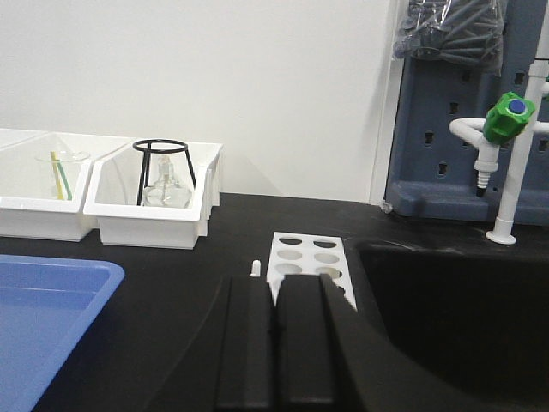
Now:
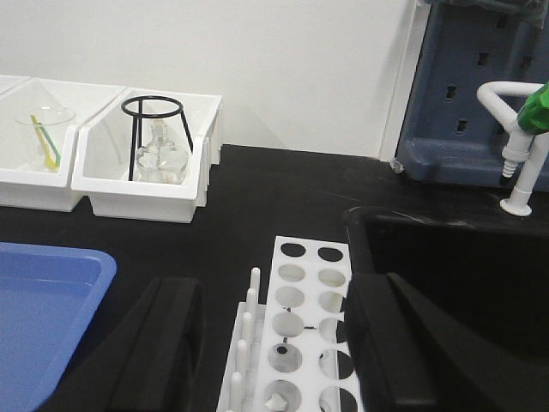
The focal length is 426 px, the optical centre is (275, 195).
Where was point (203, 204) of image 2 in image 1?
[205, 234]
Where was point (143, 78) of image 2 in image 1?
[151, 133]
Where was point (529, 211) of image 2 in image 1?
[514, 240]
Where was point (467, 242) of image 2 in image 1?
[457, 268]
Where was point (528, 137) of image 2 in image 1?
[495, 149]
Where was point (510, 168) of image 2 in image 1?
[484, 179]
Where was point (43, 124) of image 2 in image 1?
[60, 161]
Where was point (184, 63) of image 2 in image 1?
[188, 118]
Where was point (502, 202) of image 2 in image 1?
[487, 233]
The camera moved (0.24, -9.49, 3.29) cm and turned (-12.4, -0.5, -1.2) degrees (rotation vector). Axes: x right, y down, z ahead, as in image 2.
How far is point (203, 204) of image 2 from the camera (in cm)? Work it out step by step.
Match in image 1: (205, 234)
Lens distortion: small
Corrected for the turn = (205, 234) rotated by (12.4, 0.5, 1.2) degrees = (209, 140)
Parallax in y = 140 − 204 = -64 px
Pixels from centre = 140 − 195 = -55 px
Depth = (focal length × move down − pixels from centre × move ahead) ÷ parallax = (426 × (-9.49) − (-55) × 3.29) ÷ (-64) = (-4042.74 − (-180.95)) ÷ (-64) = -3861.79 ÷ (-64) = 60.3 cm
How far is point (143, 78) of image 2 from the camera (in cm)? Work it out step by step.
Match in image 1: (151, 133)
Lens distortion: small
Corrected for the turn = (151, 133) rotated by (12.4, 0.5, 1.2) degrees = (150, 32)
Parallax in y = 32 − 78 = -46 px
Pixels from centre = 32 − 195 = -163 px
Depth = (focal length × move down − pixels from centre × move ahead) ÷ parallax = (426 × (-9.49) − (-163) × 3.29) ÷ (-46) = (-4042.74 − (-536.27)) ÷ (-46) = -3506.47 ÷ (-46) = 76.2 cm
